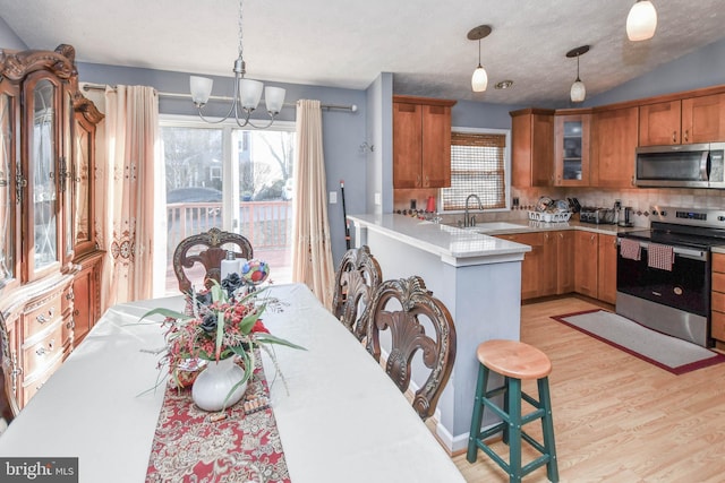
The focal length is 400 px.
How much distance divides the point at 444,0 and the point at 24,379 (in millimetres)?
3330

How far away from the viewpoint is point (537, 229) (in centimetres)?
443

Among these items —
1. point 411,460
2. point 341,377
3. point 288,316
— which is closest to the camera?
point 411,460

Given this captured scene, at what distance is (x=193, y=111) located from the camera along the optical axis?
3617mm

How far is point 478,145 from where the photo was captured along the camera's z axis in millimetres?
4891

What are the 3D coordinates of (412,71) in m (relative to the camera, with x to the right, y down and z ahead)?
(0.48, -1.61, 3.79)

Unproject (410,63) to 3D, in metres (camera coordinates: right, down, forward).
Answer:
(0.43, -1.60, 3.61)

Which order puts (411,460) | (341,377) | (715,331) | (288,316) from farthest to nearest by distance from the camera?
1. (715,331)
2. (288,316)
3. (341,377)
4. (411,460)

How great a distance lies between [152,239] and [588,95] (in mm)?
5145

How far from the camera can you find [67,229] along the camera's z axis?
8.39 feet

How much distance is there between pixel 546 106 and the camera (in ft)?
16.9

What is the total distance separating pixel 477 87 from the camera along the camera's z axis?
2.83 metres

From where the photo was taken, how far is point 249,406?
3.66 feet

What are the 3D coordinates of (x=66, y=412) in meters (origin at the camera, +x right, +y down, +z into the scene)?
(-0.82, 0.48, 1.12)

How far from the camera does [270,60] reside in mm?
3398

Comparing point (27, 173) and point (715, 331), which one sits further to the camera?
point (715, 331)

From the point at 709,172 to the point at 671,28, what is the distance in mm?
1287

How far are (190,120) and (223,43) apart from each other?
32.4 inches

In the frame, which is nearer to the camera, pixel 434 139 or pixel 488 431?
pixel 488 431

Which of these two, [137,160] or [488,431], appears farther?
[137,160]

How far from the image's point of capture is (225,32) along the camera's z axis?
2926mm

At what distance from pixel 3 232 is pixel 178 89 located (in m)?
2.07

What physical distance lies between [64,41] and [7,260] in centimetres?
188
